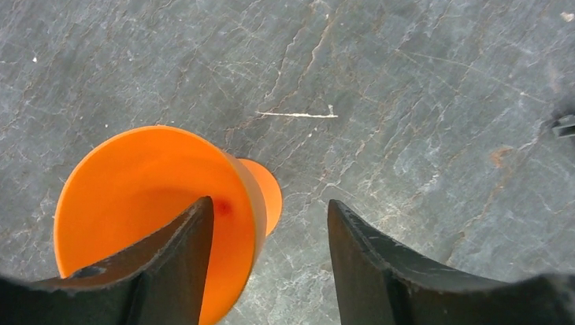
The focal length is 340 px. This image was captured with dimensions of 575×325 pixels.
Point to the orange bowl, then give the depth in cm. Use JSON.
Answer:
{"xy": [134, 190], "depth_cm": 15.6}

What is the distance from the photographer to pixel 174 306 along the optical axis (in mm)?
89

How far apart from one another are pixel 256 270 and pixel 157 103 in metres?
0.17

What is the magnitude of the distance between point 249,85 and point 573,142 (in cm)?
26.6

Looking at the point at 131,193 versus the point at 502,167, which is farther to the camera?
the point at 502,167

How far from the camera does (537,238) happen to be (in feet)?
0.90

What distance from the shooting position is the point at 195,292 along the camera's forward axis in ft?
0.37

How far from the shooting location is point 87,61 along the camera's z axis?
0.31 meters

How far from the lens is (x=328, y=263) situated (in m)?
0.28

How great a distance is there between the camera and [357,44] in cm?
29.0

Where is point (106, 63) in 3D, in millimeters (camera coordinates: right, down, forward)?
(-166, -91, 305)

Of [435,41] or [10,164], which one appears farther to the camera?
[10,164]

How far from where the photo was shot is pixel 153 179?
158 mm

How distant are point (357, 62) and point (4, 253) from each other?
0.37 m

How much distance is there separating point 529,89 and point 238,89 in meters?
0.24

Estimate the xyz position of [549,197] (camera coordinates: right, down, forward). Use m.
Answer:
(0.209, 0.028, 0.275)

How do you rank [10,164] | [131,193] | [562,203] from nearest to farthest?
[131,193] → [562,203] → [10,164]

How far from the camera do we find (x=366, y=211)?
285mm
